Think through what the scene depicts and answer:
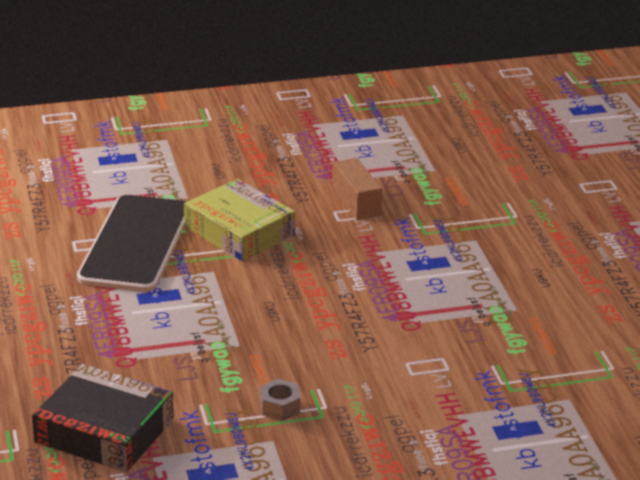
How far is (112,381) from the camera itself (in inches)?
59.72

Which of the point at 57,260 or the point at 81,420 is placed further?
the point at 57,260

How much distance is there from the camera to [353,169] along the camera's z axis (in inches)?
71.47

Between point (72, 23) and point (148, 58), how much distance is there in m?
0.24

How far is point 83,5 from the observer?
399.8 cm

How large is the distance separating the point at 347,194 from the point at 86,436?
45.2 centimetres

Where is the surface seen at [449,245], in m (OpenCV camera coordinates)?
(0.125, 0.005, 1.759)

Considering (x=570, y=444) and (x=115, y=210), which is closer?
(x=570, y=444)

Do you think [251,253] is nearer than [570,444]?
No

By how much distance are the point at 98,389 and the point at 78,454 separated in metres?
0.06

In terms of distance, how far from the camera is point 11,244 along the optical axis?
5.734ft

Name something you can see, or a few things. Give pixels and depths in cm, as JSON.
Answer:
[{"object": "box", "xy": [357, 188], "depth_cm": 178.4}, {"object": "nut", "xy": [280, 399], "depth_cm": 152.1}]

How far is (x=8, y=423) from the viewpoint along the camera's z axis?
1.51 meters

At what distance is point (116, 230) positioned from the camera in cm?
175.7

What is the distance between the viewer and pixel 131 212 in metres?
1.78

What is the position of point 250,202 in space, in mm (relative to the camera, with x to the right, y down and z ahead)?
(-67, -36, 1766)

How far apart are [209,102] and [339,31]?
76.48 inches

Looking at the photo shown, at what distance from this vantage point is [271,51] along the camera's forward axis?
12.546 feet
